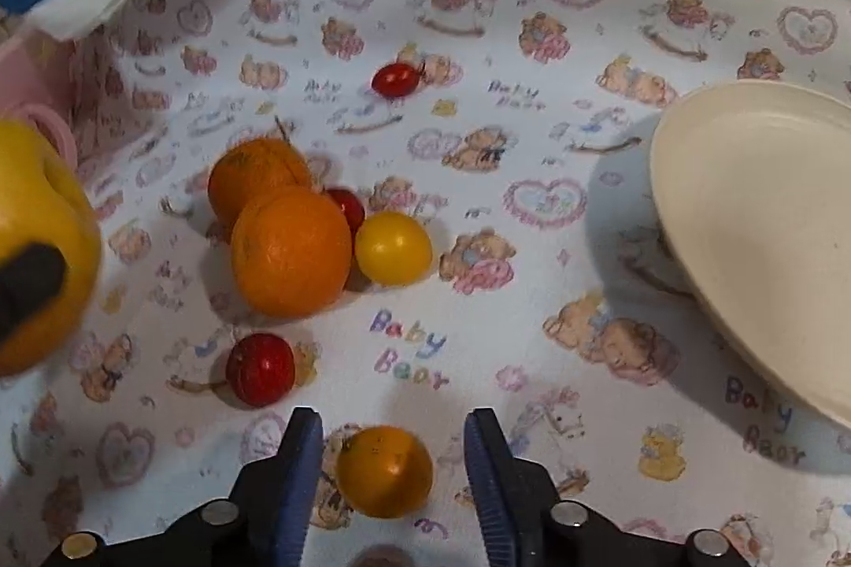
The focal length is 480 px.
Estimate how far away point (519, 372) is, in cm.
15.9
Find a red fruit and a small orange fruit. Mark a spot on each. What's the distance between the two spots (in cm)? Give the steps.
Red fruit: at (257, 371), depth: about 16.3 cm
Small orange fruit: at (257, 164), depth: about 20.8 cm
Gap across the image: about 8.7 cm
Depth gap = 20.8 - 16.3 = 4.5 cm
Total distance = sqrt(gap across the image^2 + depth gap^2) = sqrt(8.7^2 + 4.5^2) = 9.8 cm
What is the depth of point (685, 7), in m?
0.182
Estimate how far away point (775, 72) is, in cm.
18.5
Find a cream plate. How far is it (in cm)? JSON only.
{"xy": [800, 229], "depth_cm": 15.1}
